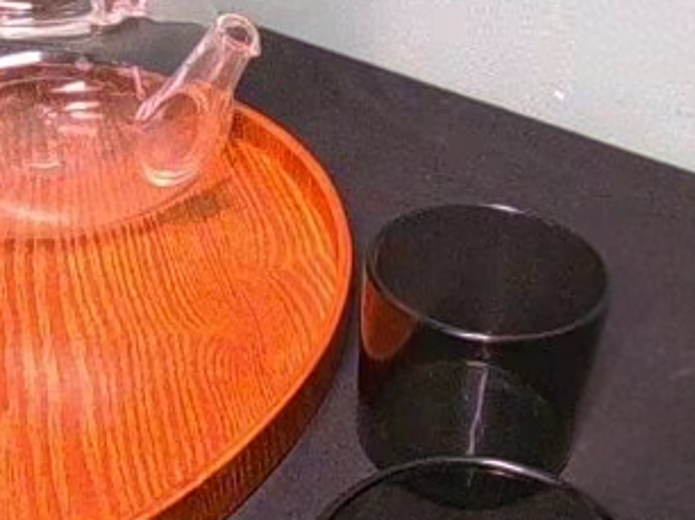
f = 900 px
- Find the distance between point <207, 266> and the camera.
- 33.1 centimetres
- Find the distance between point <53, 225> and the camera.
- 32.3 centimetres
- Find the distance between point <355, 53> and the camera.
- 53.3 centimetres
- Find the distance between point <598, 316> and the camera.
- 22.5 centimetres
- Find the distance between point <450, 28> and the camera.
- 48.9 centimetres
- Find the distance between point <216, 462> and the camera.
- 23.0 centimetres
